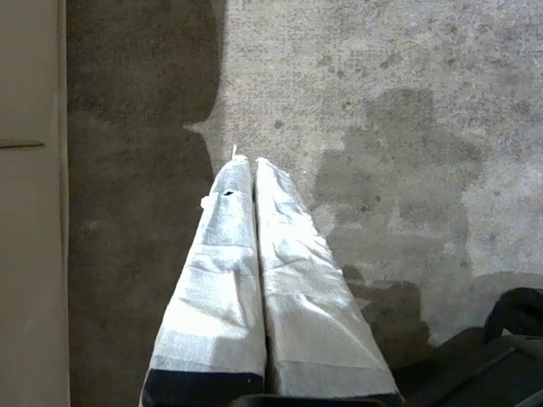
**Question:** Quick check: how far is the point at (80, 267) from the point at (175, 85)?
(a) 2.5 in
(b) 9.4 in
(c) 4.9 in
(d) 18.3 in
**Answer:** b

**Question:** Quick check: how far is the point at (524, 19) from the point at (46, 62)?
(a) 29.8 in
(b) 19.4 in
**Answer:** b

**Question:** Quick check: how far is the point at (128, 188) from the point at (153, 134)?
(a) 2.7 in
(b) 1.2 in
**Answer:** a

